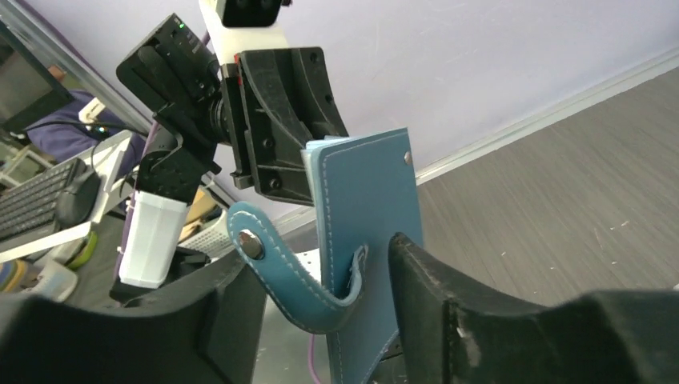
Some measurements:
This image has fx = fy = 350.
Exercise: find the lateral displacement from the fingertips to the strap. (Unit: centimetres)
left 0.4cm
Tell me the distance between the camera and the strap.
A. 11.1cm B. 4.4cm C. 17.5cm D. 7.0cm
A
